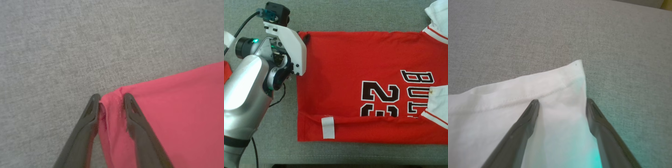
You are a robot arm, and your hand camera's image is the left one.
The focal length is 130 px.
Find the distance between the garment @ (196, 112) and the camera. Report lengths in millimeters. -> 101 millimeters
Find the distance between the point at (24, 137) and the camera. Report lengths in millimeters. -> 87 millimeters
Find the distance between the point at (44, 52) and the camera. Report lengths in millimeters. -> 98 millimeters
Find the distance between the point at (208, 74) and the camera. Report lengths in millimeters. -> 109 millimeters
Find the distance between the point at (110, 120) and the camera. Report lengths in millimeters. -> 92 millimeters
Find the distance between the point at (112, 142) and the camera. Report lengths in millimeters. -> 89 millimeters
